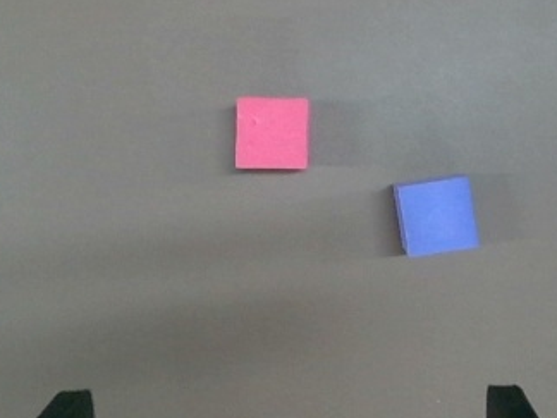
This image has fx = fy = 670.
Sweeping your eyes across from the left edge, would the purple block located at (437, 215) be seen before or after the midpoint?
After

Would moving the pink block located at (272, 124) leftward in the camera view bring it horizontally closer to the purple block located at (437, 215)?
No

